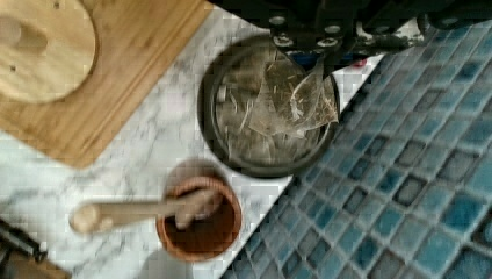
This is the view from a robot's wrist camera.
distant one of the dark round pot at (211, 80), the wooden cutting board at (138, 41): wooden cutting board
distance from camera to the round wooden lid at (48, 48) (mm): 434
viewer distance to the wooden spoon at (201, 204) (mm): 426
